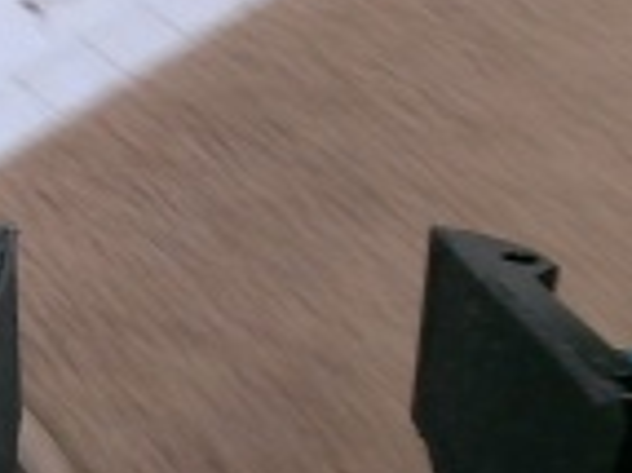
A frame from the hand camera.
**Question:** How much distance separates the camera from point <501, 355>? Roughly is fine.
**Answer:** About 4 inches.

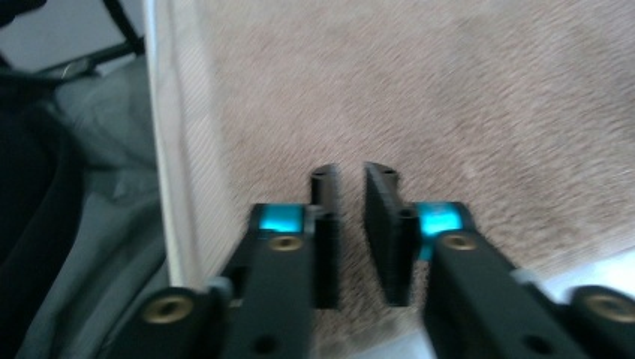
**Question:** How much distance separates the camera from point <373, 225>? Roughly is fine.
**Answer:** About 4 inches.

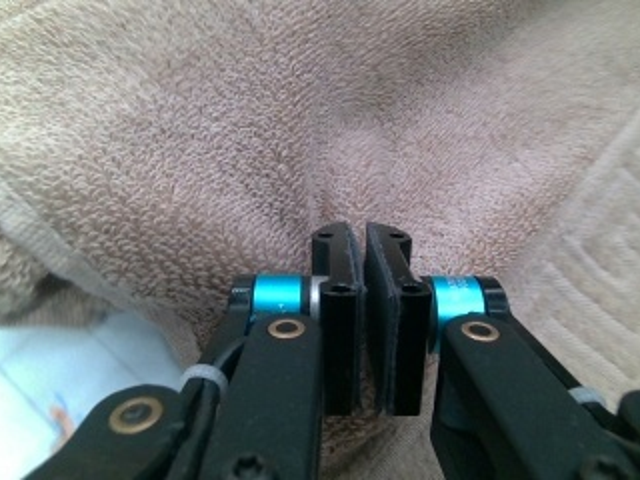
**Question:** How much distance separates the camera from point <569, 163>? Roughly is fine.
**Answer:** About 5 inches.

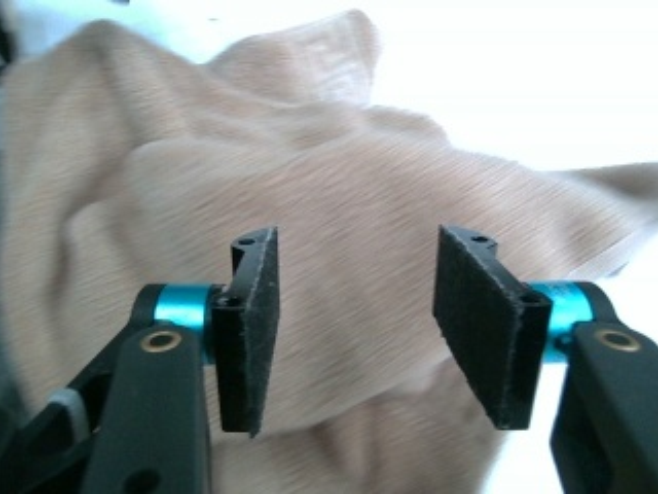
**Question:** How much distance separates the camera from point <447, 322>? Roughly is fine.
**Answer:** About 4 inches.

